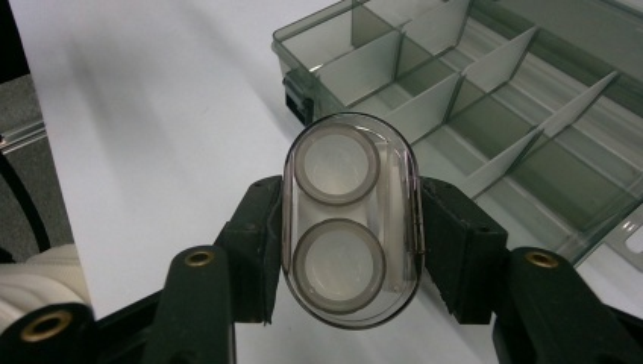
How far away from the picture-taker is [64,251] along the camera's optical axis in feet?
0.973

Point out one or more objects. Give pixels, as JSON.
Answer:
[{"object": "small clear oval case", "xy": [349, 220]}]

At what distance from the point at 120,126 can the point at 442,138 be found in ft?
0.713

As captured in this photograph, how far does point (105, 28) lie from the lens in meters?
0.293

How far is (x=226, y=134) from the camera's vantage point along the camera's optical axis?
0.719ft

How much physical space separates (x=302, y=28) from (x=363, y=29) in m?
0.044

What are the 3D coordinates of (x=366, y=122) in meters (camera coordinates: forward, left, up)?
(0.087, -0.012, 0.016)

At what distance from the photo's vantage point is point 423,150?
0.201 metres

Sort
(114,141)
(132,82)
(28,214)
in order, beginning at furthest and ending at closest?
(28,214) → (132,82) → (114,141)

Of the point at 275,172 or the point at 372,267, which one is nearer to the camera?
the point at 372,267

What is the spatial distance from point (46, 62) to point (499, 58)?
343 mm

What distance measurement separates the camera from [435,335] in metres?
0.150

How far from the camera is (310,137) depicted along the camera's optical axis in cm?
8.6

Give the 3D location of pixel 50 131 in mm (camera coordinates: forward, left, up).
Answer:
(232, 191, 36)

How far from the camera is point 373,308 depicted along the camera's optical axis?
7.7 cm

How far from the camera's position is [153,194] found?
199 mm

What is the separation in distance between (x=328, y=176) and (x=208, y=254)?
0.110ft

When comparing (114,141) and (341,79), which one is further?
(114,141)
